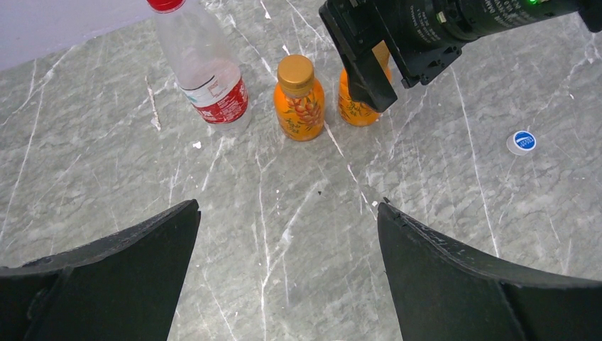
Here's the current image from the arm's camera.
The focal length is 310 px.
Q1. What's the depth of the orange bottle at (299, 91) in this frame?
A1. 340 millimetres

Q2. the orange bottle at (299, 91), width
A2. 59 millimetres

